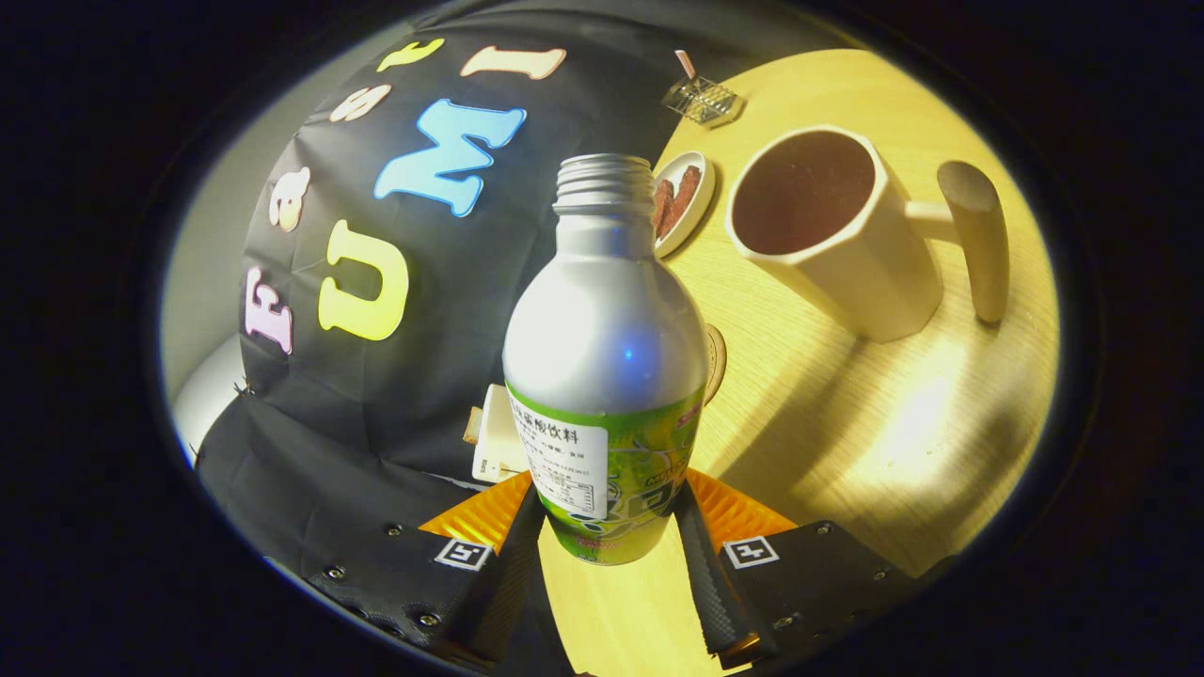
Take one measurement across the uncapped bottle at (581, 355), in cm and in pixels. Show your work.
Real size ≈ 5.7 cm
Edge pixels: (504, 345), (708, 373)
Apparent size = √((708 − 504)² + (373 − 345)²) = 206 px
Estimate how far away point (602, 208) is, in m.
0.069
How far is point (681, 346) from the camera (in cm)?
7.6
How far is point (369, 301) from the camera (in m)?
0.559
